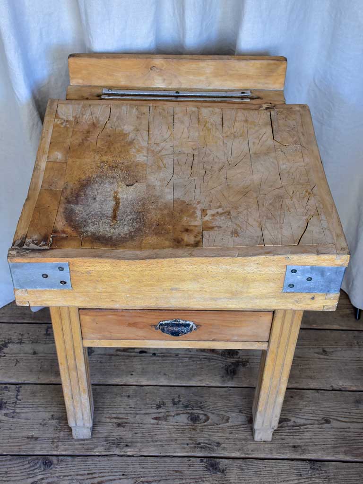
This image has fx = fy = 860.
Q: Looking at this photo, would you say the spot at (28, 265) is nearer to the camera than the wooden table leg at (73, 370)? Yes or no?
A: Yes
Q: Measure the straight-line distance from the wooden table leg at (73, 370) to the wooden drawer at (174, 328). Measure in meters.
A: 0.30 m
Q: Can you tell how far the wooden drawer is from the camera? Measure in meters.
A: 1.94 m
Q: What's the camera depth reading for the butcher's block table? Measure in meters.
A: 1.80 m
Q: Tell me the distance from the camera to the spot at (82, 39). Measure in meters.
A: 2.24 m
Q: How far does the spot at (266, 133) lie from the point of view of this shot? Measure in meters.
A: 2.00 m
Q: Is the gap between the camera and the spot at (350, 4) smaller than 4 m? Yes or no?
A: Yes
